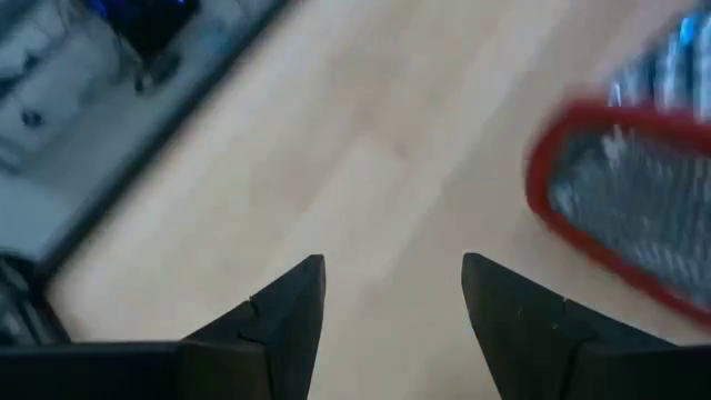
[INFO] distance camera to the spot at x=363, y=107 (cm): 32.6
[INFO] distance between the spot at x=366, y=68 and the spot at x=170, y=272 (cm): 26.0
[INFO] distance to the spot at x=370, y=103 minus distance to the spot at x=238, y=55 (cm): -9.5
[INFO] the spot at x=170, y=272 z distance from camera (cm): 31.4
